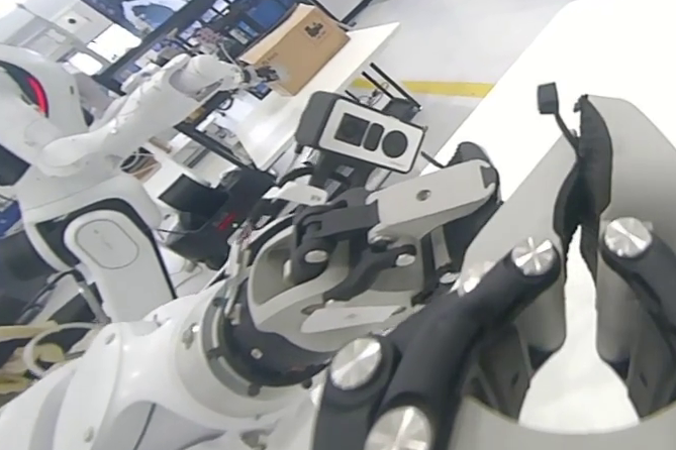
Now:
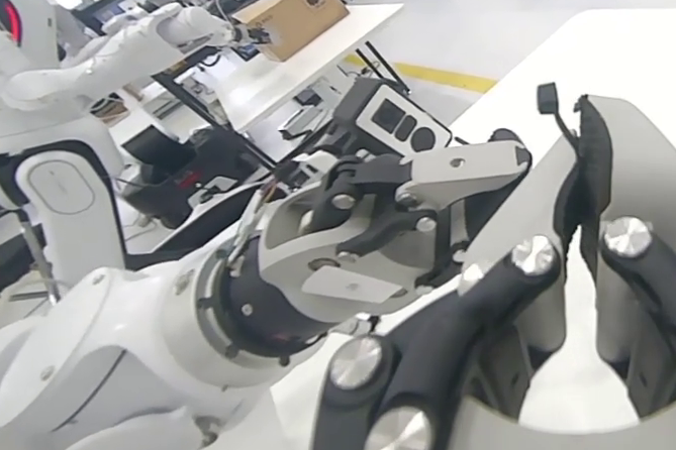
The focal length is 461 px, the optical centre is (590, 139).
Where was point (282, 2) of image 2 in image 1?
[284, 38]
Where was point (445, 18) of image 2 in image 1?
[445, 30]
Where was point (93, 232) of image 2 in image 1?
[143, 283]
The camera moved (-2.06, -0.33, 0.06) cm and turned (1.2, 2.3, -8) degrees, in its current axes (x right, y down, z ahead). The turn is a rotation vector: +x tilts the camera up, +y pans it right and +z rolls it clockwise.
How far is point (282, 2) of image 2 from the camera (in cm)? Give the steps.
Match in image 1: (284, 38)
Lens distortion: too large to triangulate
Depth ≈ 159.4 cm
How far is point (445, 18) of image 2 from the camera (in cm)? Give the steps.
Match in image 1: (445, 30)
Lens distortion: small
Without the rotation = (445, 30) rotated by (-1.2, -2.3, 8) degrees = (441, 18)
Disparity in x = 441 − 445 = -4 px, too small to triangulate
Depth ≈ 313.2 cm
